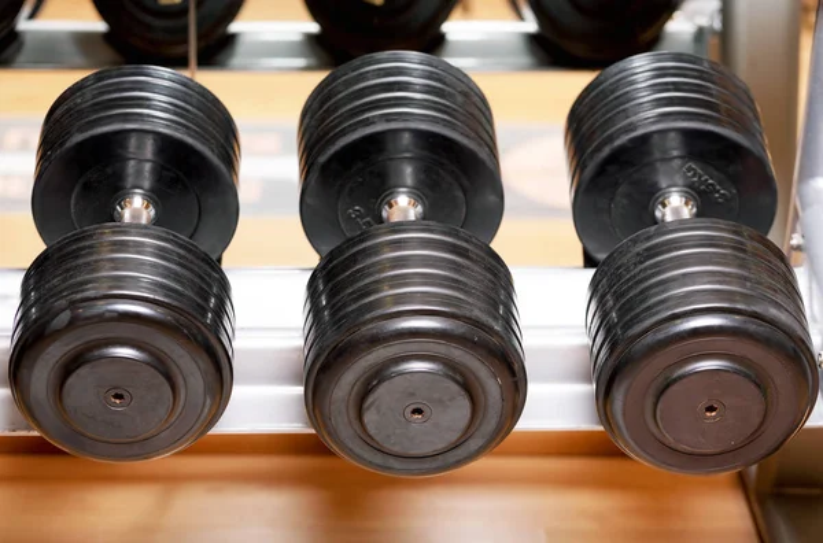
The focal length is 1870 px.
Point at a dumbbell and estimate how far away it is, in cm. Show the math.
Position in the image: (405, 269)
Endpoints: (392, 51), (421, 475)
Apparent size = sqrt((421 - 392)**2 + (475 - 51)**2) = 425 px
True size ~ 35.0 cm
Distance from the camera = focal length * true size / apparent size = 1870 * 35.0 / 425 = 154.0 cm
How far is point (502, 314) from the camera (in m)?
1.520
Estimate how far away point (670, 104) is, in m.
1.685
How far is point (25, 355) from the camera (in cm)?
150.5
